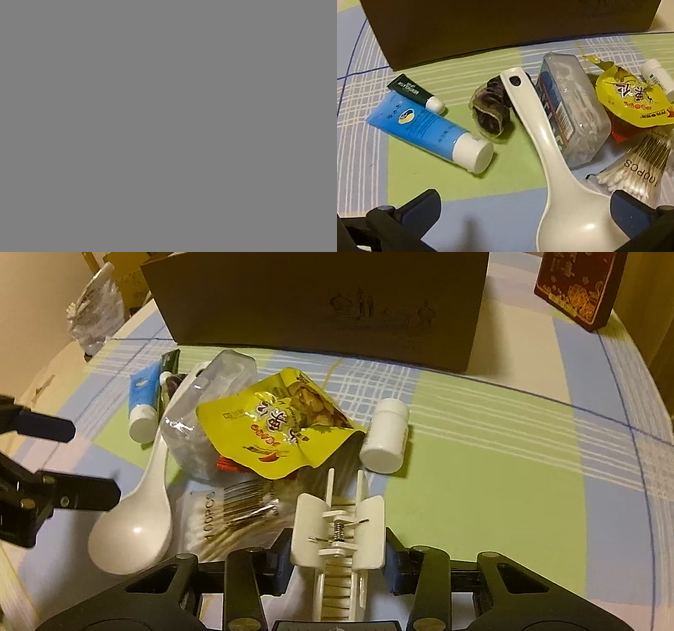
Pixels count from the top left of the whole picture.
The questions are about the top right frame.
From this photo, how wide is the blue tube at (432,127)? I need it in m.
roughly 0.03 m
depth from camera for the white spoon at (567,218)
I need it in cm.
roughly 19 cm
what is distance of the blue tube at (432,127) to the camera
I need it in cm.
roughly 22 cm
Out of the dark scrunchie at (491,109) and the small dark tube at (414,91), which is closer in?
the dark scrunchie
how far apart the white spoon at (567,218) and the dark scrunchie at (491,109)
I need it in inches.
roughly 4 in
